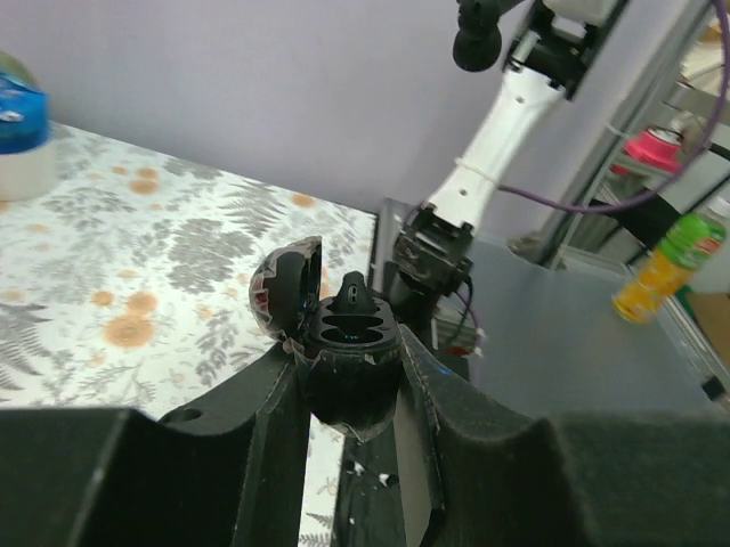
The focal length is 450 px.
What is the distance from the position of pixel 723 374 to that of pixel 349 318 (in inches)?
30.82

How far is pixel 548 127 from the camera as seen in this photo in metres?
0.697

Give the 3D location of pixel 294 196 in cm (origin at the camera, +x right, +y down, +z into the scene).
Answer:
(-10.1, -13.4, 74.0)

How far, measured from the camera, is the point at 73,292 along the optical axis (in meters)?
0.470

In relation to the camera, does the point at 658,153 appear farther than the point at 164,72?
Yes

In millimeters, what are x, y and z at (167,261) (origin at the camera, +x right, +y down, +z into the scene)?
(-230, -20, 542)

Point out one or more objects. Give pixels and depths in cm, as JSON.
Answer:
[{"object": "open charging case", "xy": [348, 353], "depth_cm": 9.9}]

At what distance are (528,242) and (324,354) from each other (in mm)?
778

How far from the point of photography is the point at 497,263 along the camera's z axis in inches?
29.92

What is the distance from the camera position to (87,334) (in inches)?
17.12

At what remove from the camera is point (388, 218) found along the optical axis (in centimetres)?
76.2

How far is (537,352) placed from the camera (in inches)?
23.92

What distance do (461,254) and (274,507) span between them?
0.425 metres

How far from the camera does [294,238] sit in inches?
25.58

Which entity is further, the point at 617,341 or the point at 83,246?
the point at 617,341

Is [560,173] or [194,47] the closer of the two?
[194,47]

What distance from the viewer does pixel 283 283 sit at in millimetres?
103

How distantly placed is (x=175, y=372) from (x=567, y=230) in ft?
2.154
